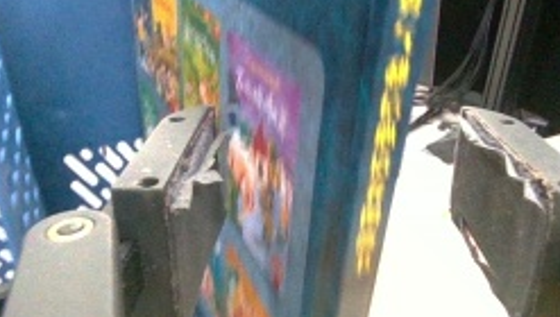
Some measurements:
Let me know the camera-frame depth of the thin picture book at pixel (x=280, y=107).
9.5 cm
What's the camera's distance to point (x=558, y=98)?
145.6 cm
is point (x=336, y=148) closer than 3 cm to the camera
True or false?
false
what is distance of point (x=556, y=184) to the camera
7.7 cm
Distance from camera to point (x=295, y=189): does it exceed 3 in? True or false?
true
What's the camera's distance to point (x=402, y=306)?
37.4 cm
